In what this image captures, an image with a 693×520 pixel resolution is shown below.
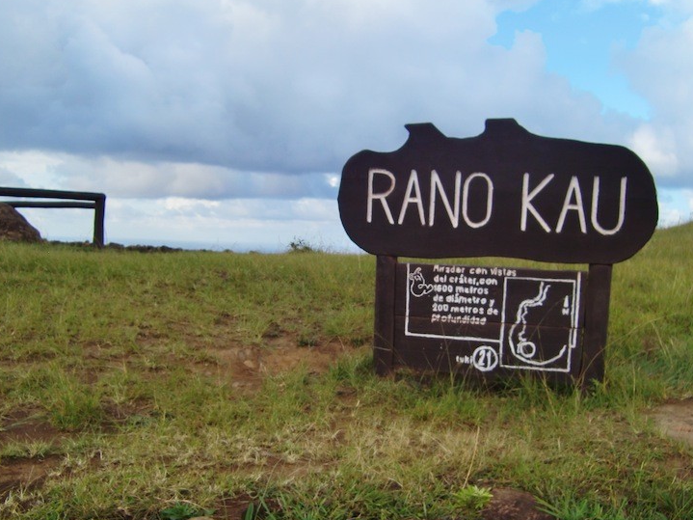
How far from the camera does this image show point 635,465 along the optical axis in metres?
4.41

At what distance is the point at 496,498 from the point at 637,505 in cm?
79

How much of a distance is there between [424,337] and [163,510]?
2.80 metres

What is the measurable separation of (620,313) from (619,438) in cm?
303

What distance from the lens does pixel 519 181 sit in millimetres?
5997

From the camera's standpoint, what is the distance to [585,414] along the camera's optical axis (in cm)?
541

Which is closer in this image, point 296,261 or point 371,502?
point 371,502

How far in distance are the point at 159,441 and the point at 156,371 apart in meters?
1.51

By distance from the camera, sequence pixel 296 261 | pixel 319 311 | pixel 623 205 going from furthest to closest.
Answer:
pixel 296 261 → pixel 319 311 → pixel 623 205

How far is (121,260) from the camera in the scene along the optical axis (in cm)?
948

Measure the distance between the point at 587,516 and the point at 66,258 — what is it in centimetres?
722

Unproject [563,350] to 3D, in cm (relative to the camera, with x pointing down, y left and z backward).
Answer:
(68, -164, -590)

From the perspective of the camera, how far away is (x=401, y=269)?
619 cm

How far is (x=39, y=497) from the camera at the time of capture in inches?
159

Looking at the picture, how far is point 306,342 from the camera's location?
23.3ft

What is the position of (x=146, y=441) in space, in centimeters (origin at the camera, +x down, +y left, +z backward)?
(110, 121, -477)

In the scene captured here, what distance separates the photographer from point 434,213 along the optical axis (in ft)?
20.1

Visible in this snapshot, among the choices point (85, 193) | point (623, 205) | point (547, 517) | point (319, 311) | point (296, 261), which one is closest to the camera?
point (547, 517)

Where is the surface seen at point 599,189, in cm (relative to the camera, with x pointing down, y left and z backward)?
(-53, -191, -589)

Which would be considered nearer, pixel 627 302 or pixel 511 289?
pixel 511 289

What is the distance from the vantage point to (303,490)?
399 cm

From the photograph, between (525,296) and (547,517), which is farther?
(525,296)

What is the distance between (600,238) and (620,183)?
435 millimetres
